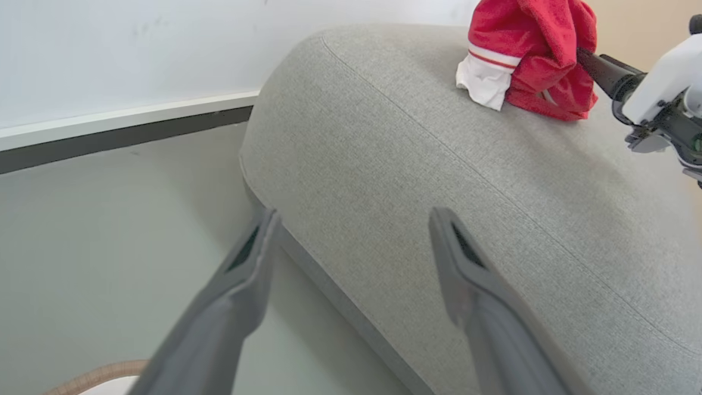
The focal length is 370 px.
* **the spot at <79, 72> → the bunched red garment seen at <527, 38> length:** 21.6 inches
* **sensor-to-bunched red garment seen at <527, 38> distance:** 14.4 inches
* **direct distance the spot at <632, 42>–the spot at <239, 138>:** 52.3 inches
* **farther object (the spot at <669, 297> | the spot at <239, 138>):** The spot at <239, 138>
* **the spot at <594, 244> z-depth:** 13.0 inches
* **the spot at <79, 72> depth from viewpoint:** 18.6 inches
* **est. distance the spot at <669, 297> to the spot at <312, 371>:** 15.7 inches
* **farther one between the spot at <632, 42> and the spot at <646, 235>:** The spot at <632, 42>
